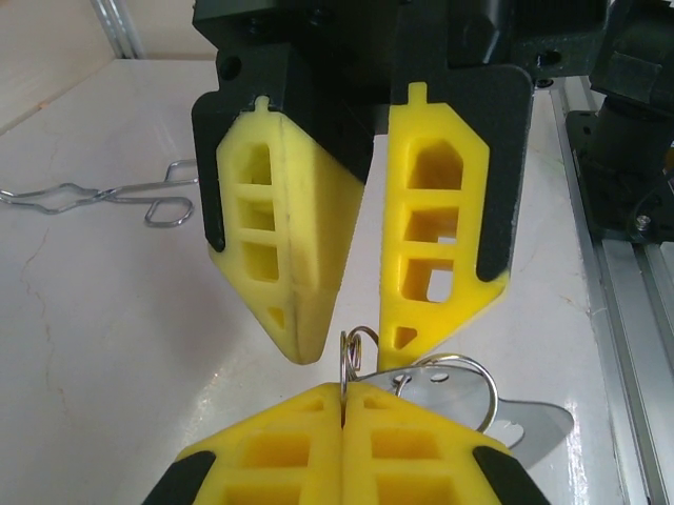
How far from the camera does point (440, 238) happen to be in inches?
3.93

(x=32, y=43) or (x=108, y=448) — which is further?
(x=32, y=43)

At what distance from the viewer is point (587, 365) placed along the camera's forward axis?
0.862 ft

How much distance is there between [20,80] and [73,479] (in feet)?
2.048

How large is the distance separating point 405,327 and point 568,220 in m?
0.322

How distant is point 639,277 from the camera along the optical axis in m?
0.308

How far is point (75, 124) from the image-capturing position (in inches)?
22.10

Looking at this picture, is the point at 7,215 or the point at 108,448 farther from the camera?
the point at 7,215

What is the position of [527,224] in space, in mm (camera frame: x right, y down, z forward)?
(163, -23, 355)

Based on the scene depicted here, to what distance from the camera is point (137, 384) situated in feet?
0.922

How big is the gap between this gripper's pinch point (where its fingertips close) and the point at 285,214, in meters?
0.046

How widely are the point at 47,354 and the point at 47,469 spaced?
9.0 centimetres

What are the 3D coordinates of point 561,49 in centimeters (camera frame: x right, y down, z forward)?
(5.2, -4.7, 9.5)

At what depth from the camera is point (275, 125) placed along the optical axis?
94 millimetres

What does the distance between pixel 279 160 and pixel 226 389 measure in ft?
0.715

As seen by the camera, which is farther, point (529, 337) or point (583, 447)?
point (529, 337)

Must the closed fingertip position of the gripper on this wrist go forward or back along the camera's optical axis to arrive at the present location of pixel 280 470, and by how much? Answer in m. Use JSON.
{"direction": "back", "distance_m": 0.033}

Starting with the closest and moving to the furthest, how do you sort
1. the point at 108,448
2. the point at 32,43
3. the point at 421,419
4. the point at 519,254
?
the point at 421,419 < the point at 108,448 < the point at 519,254 < the point at 32,43

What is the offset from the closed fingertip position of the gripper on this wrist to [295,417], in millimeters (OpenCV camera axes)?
(-9, -5, -18)

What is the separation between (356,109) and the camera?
13.0cm

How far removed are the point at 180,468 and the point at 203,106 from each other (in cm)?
7.9

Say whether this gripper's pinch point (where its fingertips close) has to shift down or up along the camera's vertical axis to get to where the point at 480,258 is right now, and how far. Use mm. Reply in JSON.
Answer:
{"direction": "up", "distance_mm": 34}

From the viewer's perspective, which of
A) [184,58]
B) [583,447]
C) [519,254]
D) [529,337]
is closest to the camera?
[583,447]

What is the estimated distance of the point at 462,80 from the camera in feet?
0.248

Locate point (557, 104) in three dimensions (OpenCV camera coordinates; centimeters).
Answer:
(26.4, -17.7, 49.2)

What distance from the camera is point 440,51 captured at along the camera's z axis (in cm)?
7.7

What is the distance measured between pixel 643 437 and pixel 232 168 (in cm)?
26.9
